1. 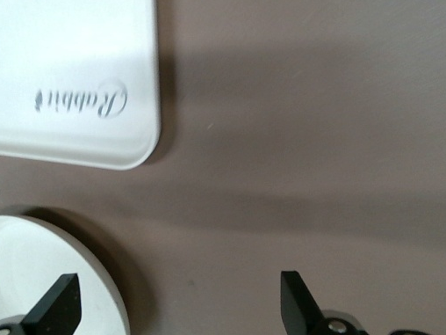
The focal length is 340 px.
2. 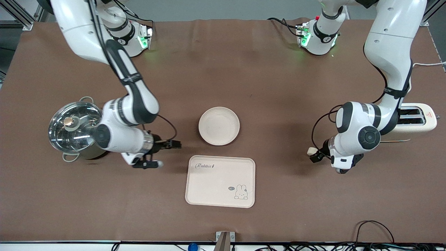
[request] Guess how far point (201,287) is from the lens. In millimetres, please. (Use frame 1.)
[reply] About 276 millimeters
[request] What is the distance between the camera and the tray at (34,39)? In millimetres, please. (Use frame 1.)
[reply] About 245 millimeters
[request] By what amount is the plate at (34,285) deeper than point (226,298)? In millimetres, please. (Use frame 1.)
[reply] About 66 millimeters
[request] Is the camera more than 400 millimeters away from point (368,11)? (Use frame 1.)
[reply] No
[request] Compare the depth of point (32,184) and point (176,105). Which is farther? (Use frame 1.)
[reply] Point (32,184)
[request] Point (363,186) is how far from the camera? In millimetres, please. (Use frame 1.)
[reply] About 213 millimeters
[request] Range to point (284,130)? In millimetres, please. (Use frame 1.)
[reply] About 216 millimeters
